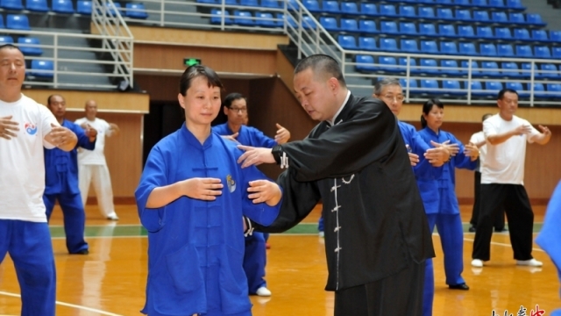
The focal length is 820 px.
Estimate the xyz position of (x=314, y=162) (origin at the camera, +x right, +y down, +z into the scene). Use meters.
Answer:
(0.17, 0.02, 4.09)

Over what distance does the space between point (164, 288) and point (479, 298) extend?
5170 millimetres

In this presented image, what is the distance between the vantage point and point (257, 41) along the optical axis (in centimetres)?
1873

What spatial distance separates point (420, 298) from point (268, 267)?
5.77 meters

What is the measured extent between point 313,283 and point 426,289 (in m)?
2.37

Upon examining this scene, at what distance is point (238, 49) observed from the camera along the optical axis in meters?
18.5

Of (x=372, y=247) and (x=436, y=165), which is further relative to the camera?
(x=436, y=165)

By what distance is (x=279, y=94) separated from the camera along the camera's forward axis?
63.6 ft

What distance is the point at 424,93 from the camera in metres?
19.1

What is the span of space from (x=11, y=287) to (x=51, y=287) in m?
3.29

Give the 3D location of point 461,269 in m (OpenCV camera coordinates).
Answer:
(1.92, 1.18, 8.68)

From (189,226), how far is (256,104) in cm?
1675

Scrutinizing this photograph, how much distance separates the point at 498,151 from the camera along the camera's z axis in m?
10.8

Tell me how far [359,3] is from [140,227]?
406 inches

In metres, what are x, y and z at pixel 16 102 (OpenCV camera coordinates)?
(-1.82, -0.38, 5.62)

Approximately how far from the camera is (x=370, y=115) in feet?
13.9

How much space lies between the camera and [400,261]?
4.25 m

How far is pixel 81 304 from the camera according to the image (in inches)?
299

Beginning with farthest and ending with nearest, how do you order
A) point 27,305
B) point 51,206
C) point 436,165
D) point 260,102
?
point 260,102, point 51,206, point 436,165, point 27,305

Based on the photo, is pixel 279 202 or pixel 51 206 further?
pixel 51 206

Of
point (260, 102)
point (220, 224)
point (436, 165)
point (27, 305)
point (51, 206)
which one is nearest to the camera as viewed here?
point (220, 224)

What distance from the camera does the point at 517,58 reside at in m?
20.4
